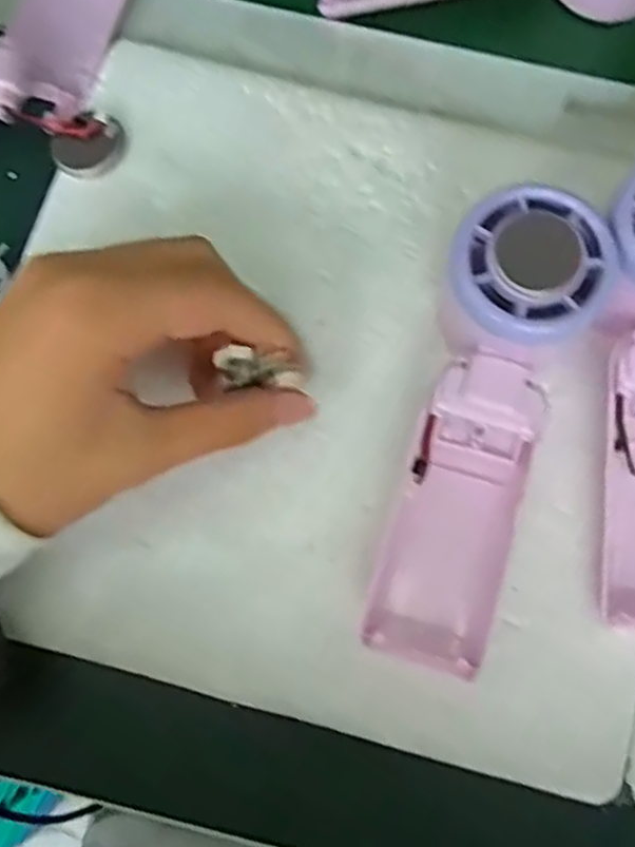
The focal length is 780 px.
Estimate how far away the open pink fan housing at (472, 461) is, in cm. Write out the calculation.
Endpoints: (557, 188), (401, 656)
Real size ≈ 17.3 cm
Size in pixels = √((557 - 401)² + (656 - 188)²) = 493 px
Depth = focal length · real size / size in pixels = 780 · 17.3 / 493 = 27.4 cm
